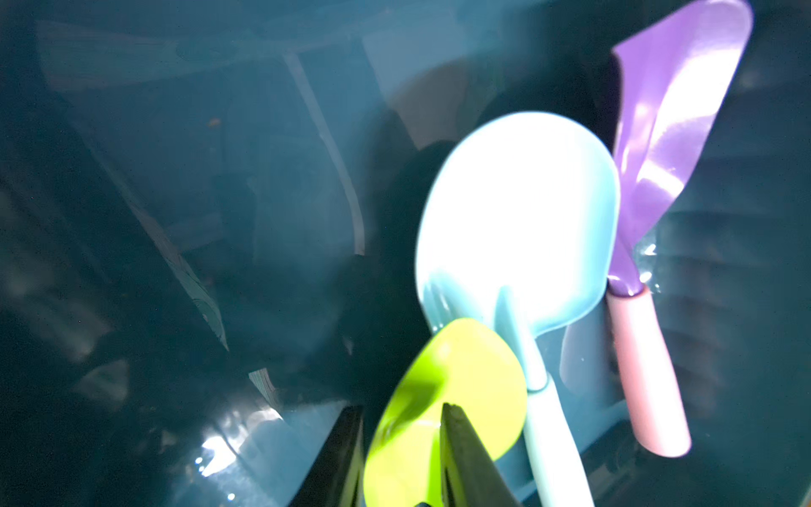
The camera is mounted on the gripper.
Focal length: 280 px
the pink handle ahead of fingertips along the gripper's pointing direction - 43mm
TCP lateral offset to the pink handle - 122mm to the right
